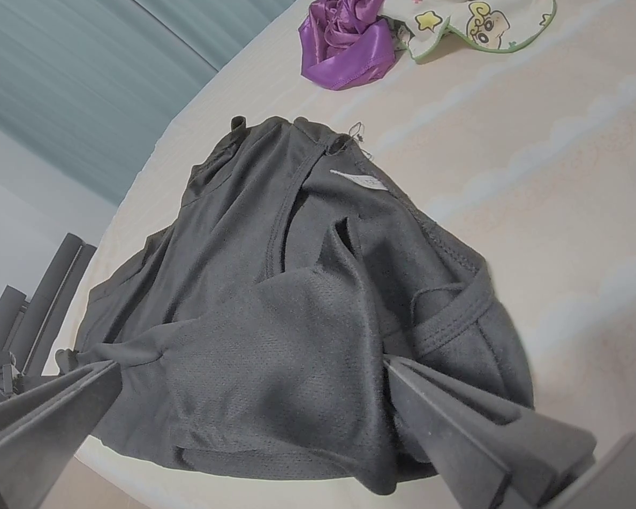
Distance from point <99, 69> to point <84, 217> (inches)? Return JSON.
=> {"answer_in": 50.9}
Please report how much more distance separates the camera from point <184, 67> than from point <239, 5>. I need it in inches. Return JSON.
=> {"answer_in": 8.3}
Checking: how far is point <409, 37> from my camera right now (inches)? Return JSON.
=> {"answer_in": 8.5}
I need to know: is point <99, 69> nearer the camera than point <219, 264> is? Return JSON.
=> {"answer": false}
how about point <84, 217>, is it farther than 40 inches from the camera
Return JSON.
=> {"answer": true}
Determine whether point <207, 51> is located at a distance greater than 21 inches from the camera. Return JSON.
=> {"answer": true}
